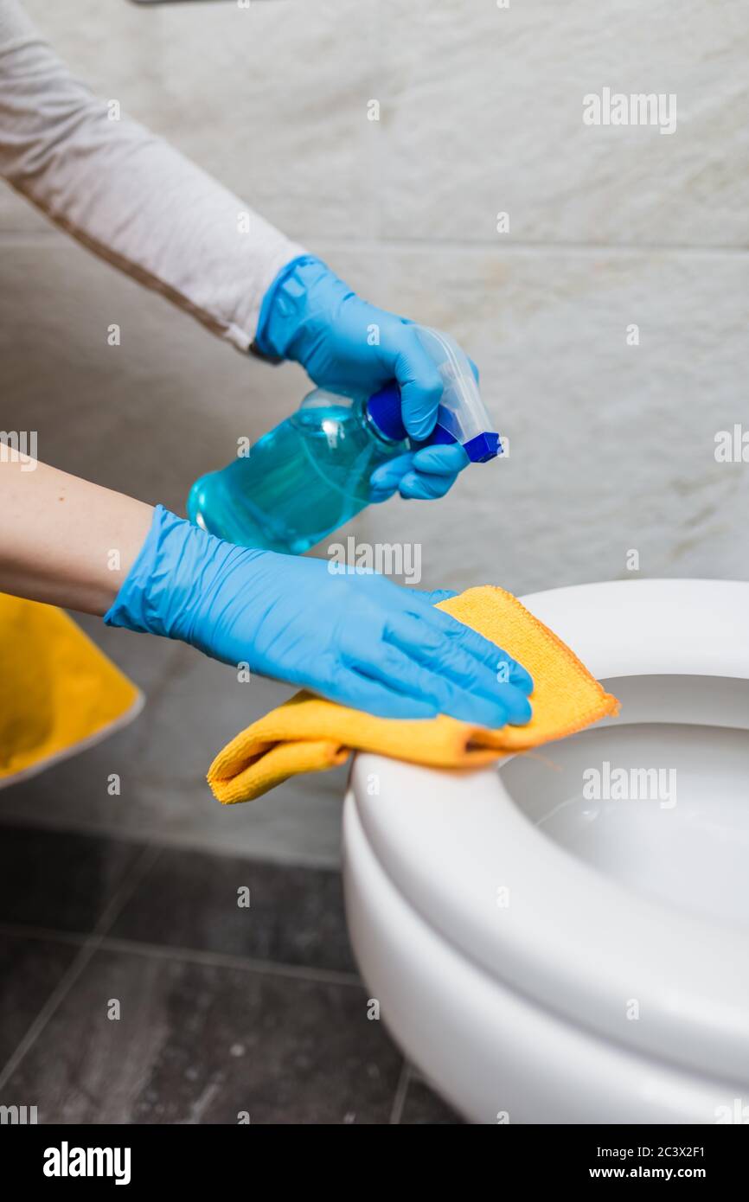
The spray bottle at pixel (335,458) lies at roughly 0.803 m from the camera.
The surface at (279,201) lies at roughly 0.908 m from the camera.
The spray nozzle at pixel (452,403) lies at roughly 0.738 m from the camera.
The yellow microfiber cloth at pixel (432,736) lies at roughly 0.614 m from the camera.
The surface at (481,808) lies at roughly 0.607 m from the camera.
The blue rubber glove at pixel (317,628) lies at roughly 0.665 m from the camera.
